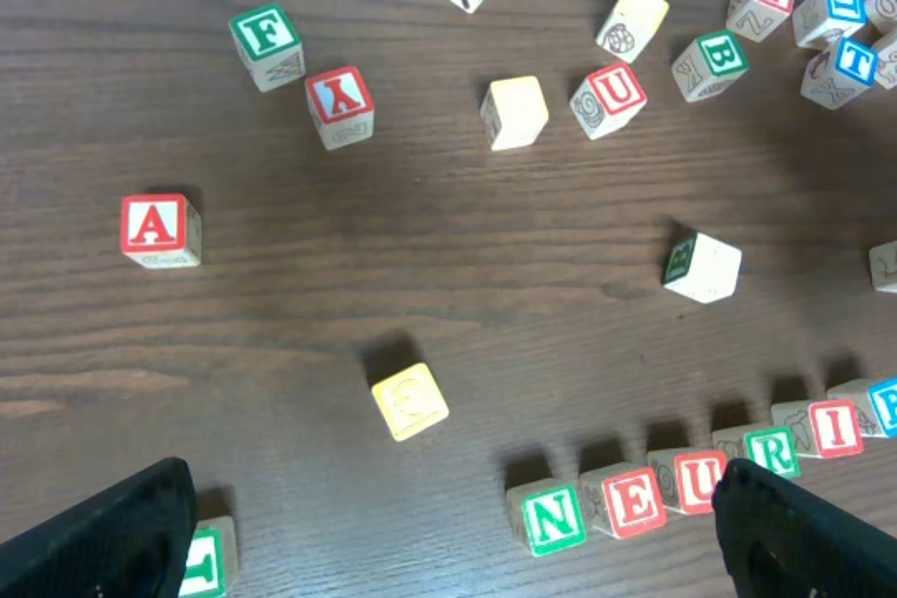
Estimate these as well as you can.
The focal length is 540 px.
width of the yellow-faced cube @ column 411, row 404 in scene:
3.0 cm
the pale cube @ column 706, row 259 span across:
3.9 cm
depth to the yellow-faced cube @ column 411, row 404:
27.0 cm
